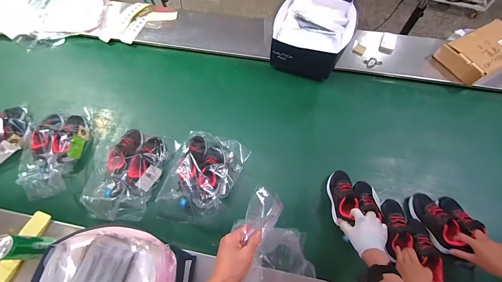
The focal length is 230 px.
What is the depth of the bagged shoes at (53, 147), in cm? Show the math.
Edge pixels: (83, 107), (35, 199)
Actual size parallel to the image plane ≈ 35.4 cm
Size in the image = √((83 - 35)² + (199 - 107)²) = 104 px
Depth = focal length × actual size / size in the image = 230 × 35.4 / 104 = 78.3 cm
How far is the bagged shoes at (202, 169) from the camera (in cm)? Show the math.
Edge pixels: (220, 137), (183, 211)
Actual size parallel to the image plane ≈ 26.7 cm
Size in the image = √((220 - 183)² + (211 - 137)²) = 83 px
Depth = focal length × actual size / size in the image = 230 × 26.7 / 83 = 74.0 cm
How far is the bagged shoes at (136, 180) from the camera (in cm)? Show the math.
Edge pixels: (146, 133), (101, 219)
Actual size parallel to the image plane ≈ 31.5 cm
Size in the image = √((146 - 101)² + (219 - 133)²) = 97 px
Depth = focal length × actual size / size in the image = 230 × 31.5 / 97 = 74.7 cm
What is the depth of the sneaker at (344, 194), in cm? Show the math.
Edge pixels: (340, 170), (352, 225)
Actual size parallel to the image plane ≈ 17.6 cm
Size in the image = √((352 - 340)² + (225 - 170)²) = 56 px
Depth = focal length × actual size / size in the image = 230 × 17.6 / 56 = 72.3 cm
